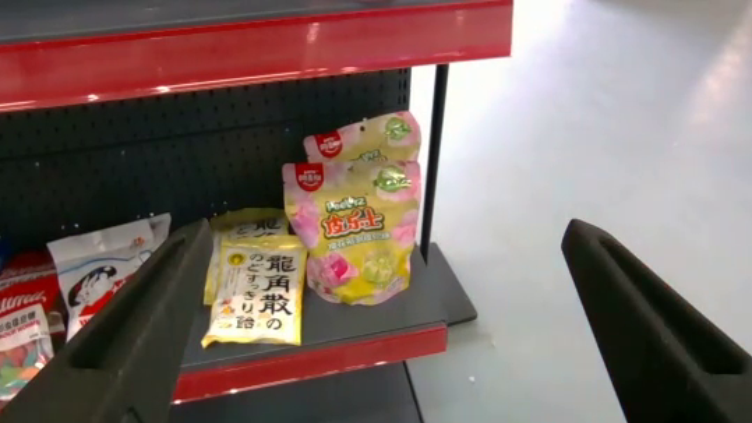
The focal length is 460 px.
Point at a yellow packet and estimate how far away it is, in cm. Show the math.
Pixel: (257, 307)
Opposite edges: (218, 289), (302, 295)
Apparent span = √((302 − 218)² + (295 − 289)²) = 84 px
Real span ≈ 11.9 cm
Distance = focal length × real span ÷ apparent span = 460 × 11.9 ÷ 84 = 65.2 cm
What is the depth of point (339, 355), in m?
0.62
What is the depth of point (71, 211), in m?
0.73
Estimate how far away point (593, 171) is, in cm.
163.6
